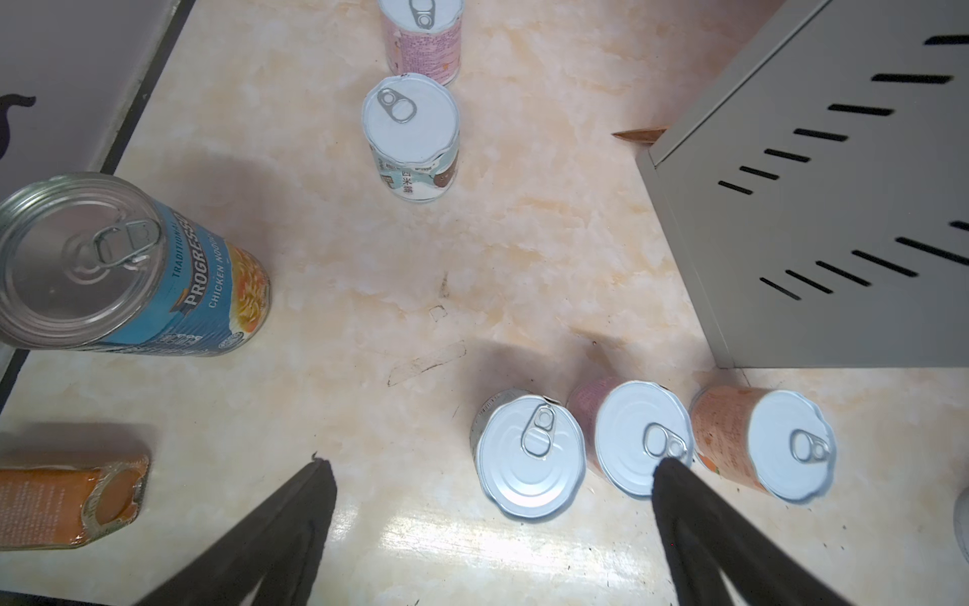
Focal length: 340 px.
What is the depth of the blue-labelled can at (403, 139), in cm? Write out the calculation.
Real span ≈ 6.9 cm
Edges: (370, 147), (459, 128)
Span in the image = √((459 − 370)² + (147 − 128)²) = 91 px
Distance = focal length × real span ÷ span in the image = 340 × 6.9 ÷ 91 = 25.8 cm
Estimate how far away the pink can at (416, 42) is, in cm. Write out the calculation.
Real span ≈ 6.6 cm
Edges: (385, 42), (460, 42)
Span in the image = 460 − 385 = 75 px
Distance = focal length × real span ÷ span in the image = 340 × 6.6 ÷ 75 = 29.9 cm
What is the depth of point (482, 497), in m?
0.270
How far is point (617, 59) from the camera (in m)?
0.377
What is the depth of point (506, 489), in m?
0.218
